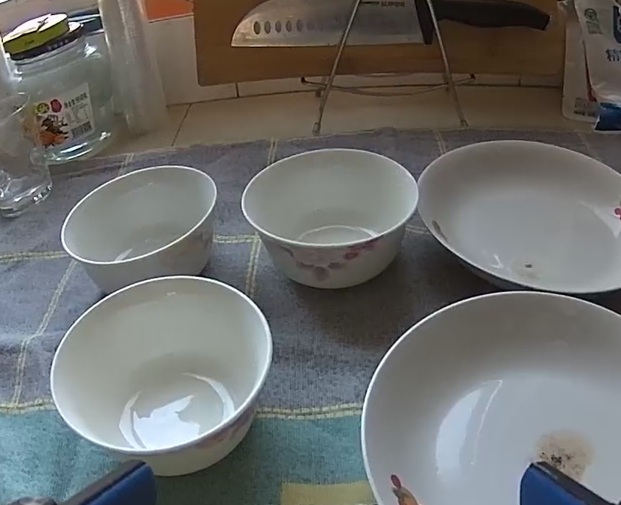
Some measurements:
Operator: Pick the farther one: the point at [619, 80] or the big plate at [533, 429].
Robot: The point at [619, 80].
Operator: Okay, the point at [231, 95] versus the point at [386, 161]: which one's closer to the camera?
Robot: The point at [386, 161].
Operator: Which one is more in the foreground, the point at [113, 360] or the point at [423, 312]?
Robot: The point at [113, 360].
